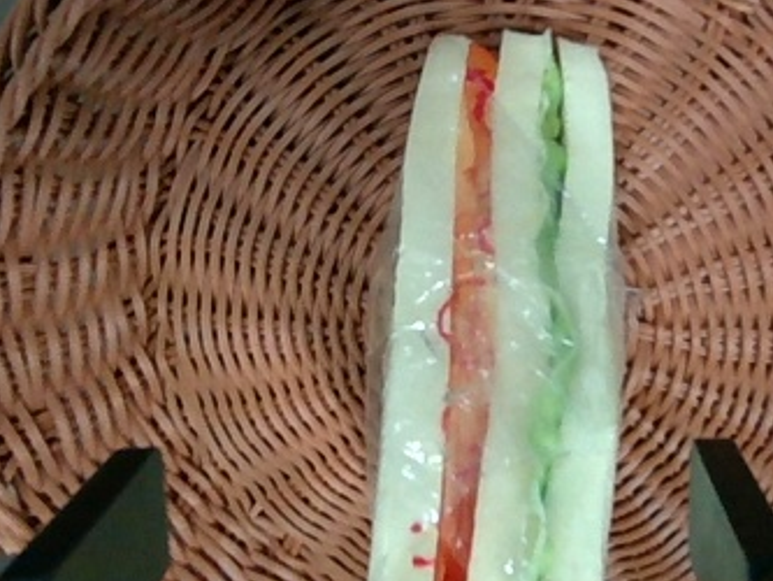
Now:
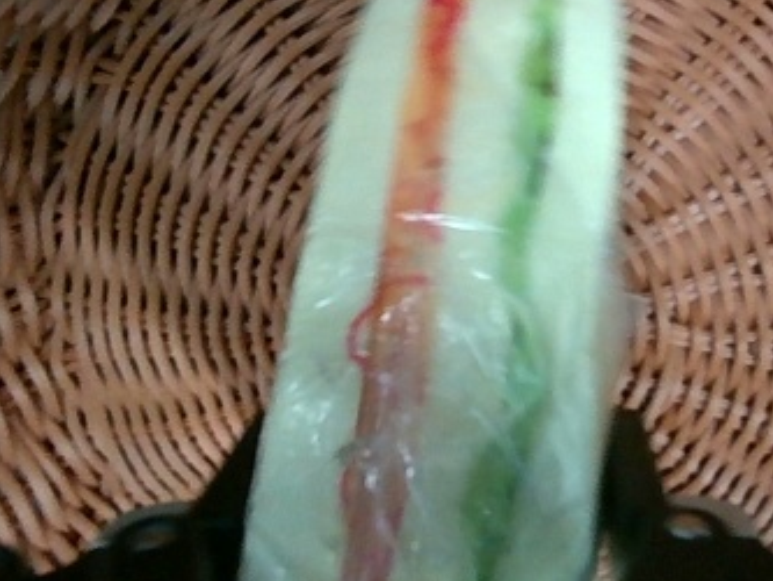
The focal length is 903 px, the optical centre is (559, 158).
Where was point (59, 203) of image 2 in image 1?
[164, 232]
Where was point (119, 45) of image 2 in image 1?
[212, 110]
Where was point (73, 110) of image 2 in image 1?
[175, 160]
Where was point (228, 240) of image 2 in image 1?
[295, 260]
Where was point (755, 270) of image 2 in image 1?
[705, 280]
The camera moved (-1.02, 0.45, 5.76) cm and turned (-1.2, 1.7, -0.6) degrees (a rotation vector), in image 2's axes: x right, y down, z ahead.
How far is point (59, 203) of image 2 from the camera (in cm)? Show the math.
In image 1: (164, 232)
Lens distortion: small
Corrected for the turn = (164, 232) rotated by (1.2, -1.7, 0.6) degrees = (132, 210)
Parallax in x = 132 - 59 = 73 px
Pixels from centre = 132 - 559 = -427 px
Depth = (focal length × move right - pixels from centre × move ahead) / parallax = (903 × (-1.02) - (-427) × 5.76) / 73 = (-921.06 - (-2459.52)) / 73 = 1538.46 / 73 = 21.1 cm
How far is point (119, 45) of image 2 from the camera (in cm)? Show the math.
In image 1: (212, 110)
Lens distortion: small
Corrected for the turn = (212, 110) rotated by (1.2, -1.7, 0.6) degrees = (181, 86)
Parallax in x = 181 - 119 = 62 px
Pixels from centre = 181 - 559 = -378 px
Depth = (focal length × move right - pixels from centre × move ahead) / parallax = (903 × (-1.02) - (-378) × 5.76) / 62 = (-921.06 - (-2177.28)) / 62 = 1256.22 / 62 = 20.3 cm
